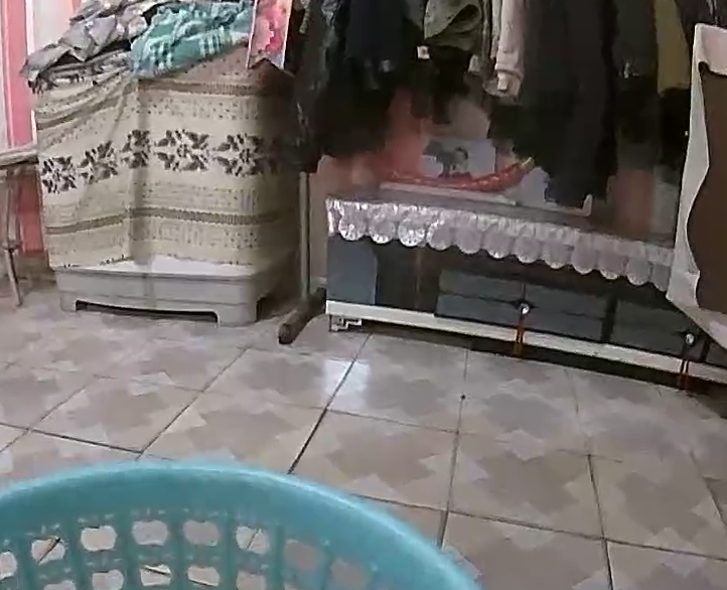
(1) What distance is the basket seen at <136, 541> from the camera at?
Solution: Roughly 0.25m from the viewpoint.
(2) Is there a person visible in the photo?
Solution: No, there is no person visible in the photo.
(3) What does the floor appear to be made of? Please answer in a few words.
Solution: Patterned ceramic tiles
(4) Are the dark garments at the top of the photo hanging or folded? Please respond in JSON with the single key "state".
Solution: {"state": "hanging"}
